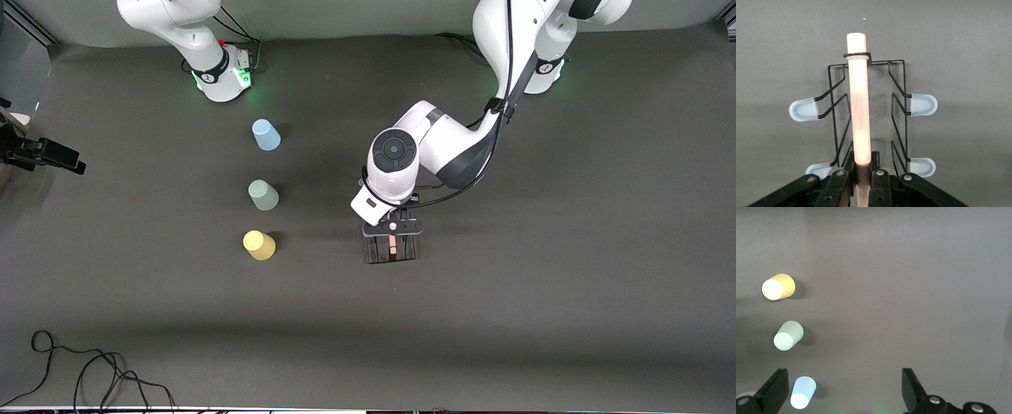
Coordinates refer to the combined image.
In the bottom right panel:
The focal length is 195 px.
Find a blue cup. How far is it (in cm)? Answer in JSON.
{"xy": [803, 393], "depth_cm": 60.9}
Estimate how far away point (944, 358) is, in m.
0.673
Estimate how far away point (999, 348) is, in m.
0.667
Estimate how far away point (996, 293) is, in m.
0.620
